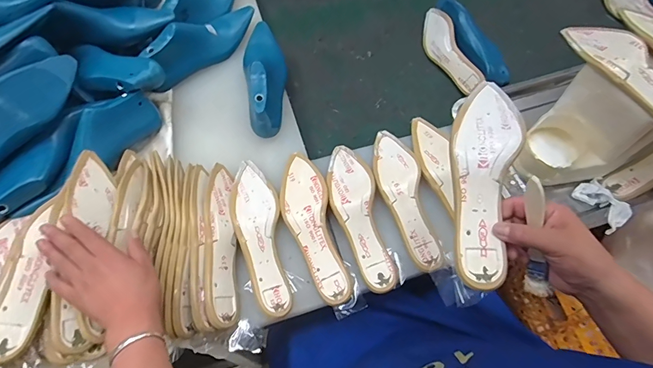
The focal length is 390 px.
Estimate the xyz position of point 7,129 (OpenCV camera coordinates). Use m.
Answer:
(-0.477, -0.082, 0.579)

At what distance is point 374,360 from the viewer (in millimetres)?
500

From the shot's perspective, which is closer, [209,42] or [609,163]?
[609,163]

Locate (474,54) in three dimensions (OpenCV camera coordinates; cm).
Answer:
(32.2, -28.1, 84.0)

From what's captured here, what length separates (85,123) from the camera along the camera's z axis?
2.054ft

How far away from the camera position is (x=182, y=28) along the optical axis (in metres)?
0.746

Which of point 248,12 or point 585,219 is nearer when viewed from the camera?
point 585,219

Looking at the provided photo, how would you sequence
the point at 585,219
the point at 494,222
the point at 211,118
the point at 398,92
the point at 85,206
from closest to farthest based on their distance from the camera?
the point at 494,222 → the point at 85,206 → the point at 585,219 → the point at 211,118 → the point at 398,92

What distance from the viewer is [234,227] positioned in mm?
594

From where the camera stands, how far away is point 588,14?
1.000m

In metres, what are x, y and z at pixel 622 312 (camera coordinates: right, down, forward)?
(0.286, 0.125, 0.375)

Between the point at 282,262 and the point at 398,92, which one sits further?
the point at 398,92

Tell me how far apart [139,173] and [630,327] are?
0.667 metres

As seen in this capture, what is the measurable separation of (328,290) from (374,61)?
560 mm

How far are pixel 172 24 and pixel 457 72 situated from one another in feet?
1.966

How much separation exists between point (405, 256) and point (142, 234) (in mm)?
387

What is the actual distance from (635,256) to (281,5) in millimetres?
1042

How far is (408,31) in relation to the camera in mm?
938

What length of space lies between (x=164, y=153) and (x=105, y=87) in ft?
0.499

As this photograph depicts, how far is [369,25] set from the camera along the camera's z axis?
0.938 m

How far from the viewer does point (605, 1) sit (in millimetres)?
1001

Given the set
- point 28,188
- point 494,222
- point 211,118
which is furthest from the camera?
point 211,118

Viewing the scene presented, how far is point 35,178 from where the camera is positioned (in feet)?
1.890
